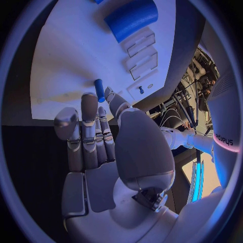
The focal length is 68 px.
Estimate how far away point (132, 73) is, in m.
0.13
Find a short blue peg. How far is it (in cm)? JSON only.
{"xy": [98, 90], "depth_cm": 12.1}
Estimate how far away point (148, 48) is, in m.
0.09
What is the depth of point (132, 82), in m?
0.19
